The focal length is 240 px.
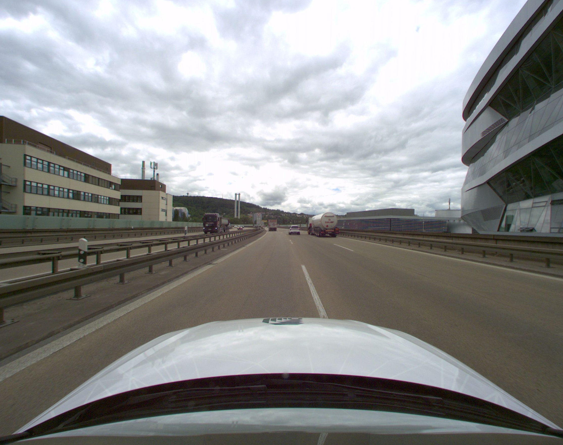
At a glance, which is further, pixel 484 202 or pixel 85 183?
pixel 85 183

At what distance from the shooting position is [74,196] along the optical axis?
204 feet

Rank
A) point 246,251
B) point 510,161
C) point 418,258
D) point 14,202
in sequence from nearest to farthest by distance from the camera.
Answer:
point 418,258, point 246,251, point 510,161, point 14,202

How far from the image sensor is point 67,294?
16.6ft

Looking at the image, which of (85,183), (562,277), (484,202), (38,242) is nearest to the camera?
(562,277)

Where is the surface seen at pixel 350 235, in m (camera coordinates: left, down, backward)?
(-9.67, 1.89, -34.31)

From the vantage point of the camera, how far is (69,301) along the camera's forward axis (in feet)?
15.1

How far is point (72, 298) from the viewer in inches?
191

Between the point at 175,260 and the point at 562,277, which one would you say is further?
the point at 175,260

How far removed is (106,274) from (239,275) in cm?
351

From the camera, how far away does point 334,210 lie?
32018mm

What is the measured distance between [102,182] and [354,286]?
74.5 m

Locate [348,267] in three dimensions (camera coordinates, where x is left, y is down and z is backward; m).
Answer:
(-2.44, 1.64, -8.93)

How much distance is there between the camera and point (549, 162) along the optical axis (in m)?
31.7

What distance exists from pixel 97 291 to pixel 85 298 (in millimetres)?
532

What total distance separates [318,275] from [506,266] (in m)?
7.37

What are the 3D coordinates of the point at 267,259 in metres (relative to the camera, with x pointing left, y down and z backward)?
(0.65, 1.69, -11.09)

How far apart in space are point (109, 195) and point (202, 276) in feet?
239

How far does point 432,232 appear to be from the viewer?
16.5 m

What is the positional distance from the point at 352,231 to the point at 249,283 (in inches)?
1213

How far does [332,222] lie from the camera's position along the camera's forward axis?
1258 inches

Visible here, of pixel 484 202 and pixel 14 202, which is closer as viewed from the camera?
pixel 14 202

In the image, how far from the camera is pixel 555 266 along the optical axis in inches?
328
